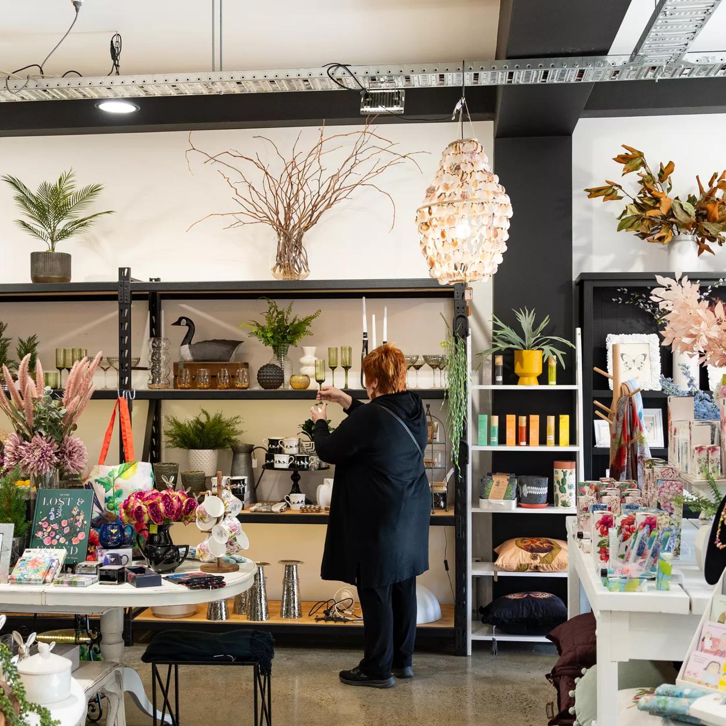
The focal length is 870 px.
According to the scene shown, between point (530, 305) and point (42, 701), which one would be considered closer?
point (42, 701)

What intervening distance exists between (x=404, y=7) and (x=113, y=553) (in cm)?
295

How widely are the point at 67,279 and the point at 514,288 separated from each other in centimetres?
271

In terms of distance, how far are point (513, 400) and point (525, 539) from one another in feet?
2.76

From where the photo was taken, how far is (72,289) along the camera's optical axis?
5.10 meters

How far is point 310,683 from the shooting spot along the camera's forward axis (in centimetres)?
429

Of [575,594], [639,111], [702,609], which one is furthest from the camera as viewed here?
[639,111]

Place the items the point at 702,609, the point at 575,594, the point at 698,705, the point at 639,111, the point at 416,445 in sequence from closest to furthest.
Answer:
the point at 698,705 → the point at 702,609 → the point at 575,594 → the point at 416,445 → the point at 639,111

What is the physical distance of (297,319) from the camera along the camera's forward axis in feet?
17.5

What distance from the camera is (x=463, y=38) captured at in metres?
4.75

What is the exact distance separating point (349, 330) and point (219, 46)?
71.0 inches

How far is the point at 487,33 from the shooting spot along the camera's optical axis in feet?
15.3

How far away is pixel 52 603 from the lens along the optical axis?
2.96m

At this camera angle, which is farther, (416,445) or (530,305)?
(530,305)

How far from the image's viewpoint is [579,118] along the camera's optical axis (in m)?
5.30

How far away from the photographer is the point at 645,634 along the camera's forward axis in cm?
234

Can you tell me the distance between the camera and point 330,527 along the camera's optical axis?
4217mm

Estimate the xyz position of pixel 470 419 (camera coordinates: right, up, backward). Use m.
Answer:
(0.59, -0.31, -4.81)

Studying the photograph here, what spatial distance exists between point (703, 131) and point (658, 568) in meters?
3.76

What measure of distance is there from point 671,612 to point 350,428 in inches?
80.7

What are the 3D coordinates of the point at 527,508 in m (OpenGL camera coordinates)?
(0.92, -0.82, -4.87)

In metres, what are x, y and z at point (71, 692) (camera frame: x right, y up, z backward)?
(-0.67, -0.75, -1.94)
